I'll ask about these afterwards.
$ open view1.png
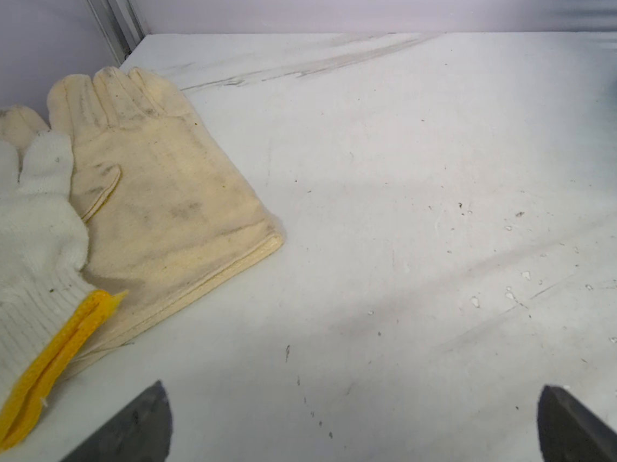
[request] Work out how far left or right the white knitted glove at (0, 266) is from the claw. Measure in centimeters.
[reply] Left: 18.5 cm.
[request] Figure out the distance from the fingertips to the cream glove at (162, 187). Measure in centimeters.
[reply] 20.3 cm.
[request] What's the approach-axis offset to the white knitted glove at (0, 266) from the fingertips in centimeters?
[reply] 9.8 cm.
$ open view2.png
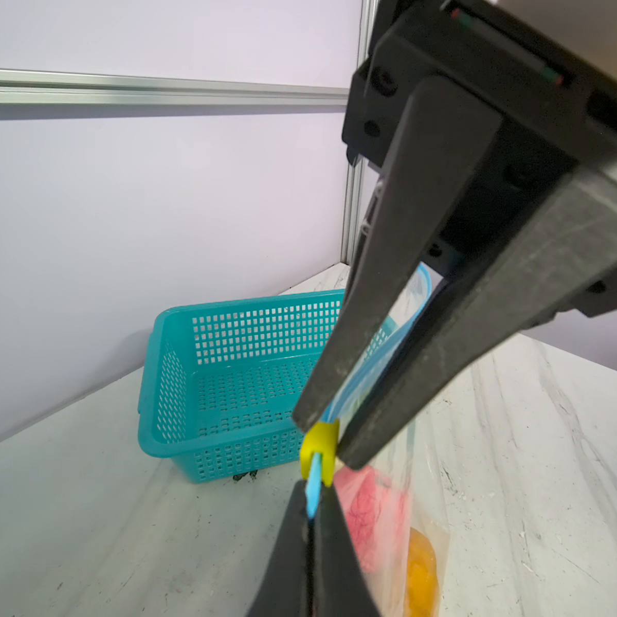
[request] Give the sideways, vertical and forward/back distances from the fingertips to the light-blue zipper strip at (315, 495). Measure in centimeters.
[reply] Right: 0.0 cm / up: 1.0 cm / back: 0.5 cm.
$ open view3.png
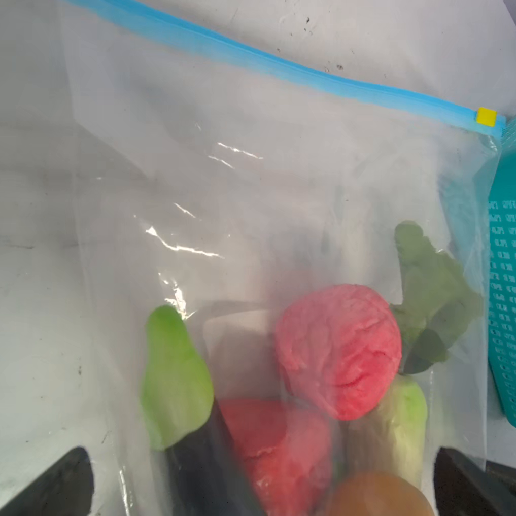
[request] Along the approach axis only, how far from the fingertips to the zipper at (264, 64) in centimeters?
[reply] 17.2 cm.
